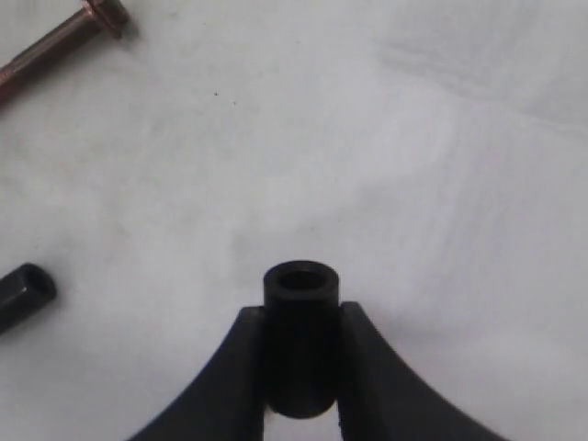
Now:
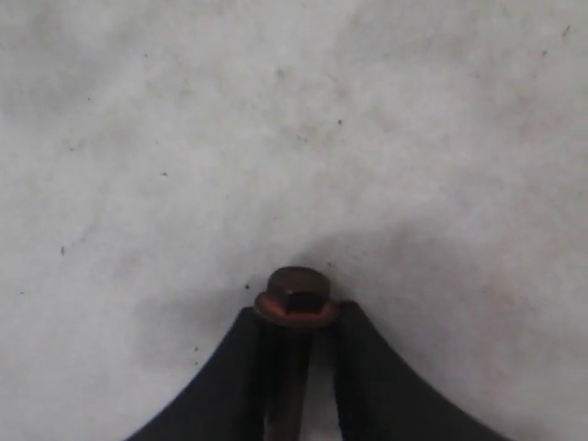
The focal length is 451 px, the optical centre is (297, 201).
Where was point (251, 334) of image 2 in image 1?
on the gripper
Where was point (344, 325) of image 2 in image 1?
on the gripper
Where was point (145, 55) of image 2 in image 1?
out of view
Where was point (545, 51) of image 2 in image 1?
out of view
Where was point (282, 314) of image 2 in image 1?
moved
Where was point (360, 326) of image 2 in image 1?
on the gripper
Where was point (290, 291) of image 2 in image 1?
moved
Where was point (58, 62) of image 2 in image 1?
out of view
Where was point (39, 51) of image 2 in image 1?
out of view
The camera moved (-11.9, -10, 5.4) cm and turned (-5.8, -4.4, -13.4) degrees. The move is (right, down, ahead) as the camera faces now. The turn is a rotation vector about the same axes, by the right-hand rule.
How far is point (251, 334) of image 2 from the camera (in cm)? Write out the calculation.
In image 1: it moves with the camera, so can't triangulate
Depth by eye ~ 9.8 cm
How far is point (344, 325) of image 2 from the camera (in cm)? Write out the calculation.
In image 1: it moves with the camera, so can't triangulate
Depth by eye ~ 10.1 cm
